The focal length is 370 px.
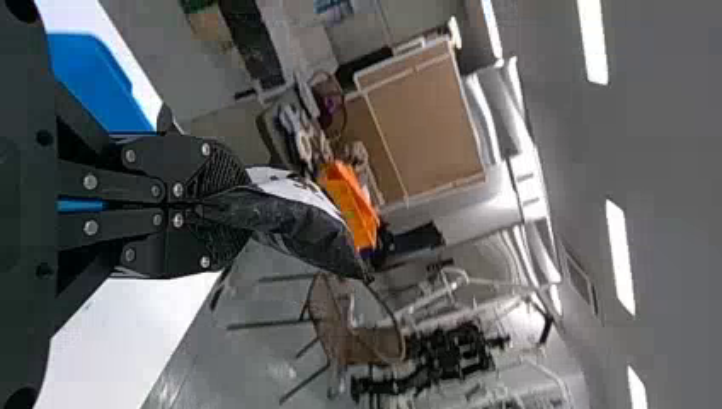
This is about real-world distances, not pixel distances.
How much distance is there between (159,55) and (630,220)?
12.889 feet

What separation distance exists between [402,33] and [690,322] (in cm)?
462.9

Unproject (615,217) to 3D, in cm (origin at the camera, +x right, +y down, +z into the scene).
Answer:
(233.0, 13.6, 343.8)

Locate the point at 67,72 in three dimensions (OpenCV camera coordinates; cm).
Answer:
(-40.8, -17.8, 50.0)

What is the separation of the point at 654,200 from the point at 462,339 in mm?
1829

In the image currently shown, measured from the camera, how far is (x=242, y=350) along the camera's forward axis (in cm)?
196.6

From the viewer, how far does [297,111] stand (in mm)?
1614

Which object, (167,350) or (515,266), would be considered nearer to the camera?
(167,350)

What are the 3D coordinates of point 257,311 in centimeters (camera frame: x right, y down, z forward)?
(-65.7, 65.4, 222.7)

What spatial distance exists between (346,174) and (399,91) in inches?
85.58

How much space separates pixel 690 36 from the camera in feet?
6.59

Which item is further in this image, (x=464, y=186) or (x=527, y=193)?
(x=527, y=193)

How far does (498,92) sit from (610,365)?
12.657 feet

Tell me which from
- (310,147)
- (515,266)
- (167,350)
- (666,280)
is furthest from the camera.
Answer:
(515,266)

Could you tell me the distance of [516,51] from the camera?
443.1 cm

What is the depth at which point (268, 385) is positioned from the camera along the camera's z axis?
2.06m

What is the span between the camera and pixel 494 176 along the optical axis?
16.599 feet

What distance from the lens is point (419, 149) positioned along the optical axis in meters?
3.59

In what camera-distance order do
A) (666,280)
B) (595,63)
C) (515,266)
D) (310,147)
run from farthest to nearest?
(515,266) > (666,280) > (595,63) > (310,147)

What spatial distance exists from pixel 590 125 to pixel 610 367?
342.4 centimetres

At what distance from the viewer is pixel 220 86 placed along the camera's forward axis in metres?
2.95

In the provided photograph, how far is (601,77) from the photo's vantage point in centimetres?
274.4

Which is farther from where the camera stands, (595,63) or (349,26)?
(349,26)
